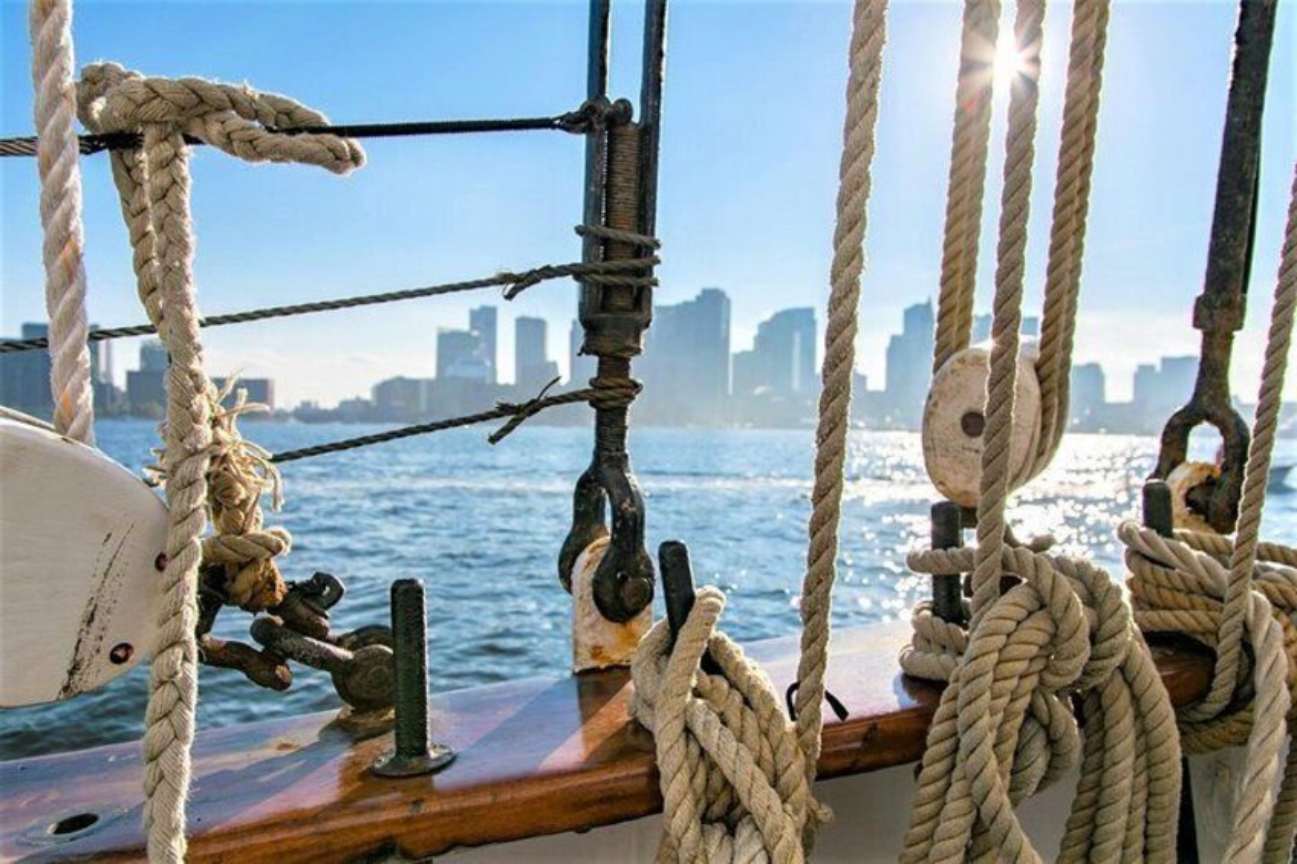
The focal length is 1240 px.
Q1. What's farther from the viewpoint: the wooden pulley block near (970, 422) or the black metal fitting near (410, 688)?
1. the black metal fitting 2. the wooden pulley block
A1. 2. the wooden pulley block

Q2. How far into the scene is point (586, 525), counting from the camera?
1. 3.21m 2. 1.49m
A2. 2. 1.49m

Q3. Measure the black metal fitting near (410, 688) to point (167, 707), straight line.
1. 0.49m 2. 0.27m
A3. 2. 0.27m

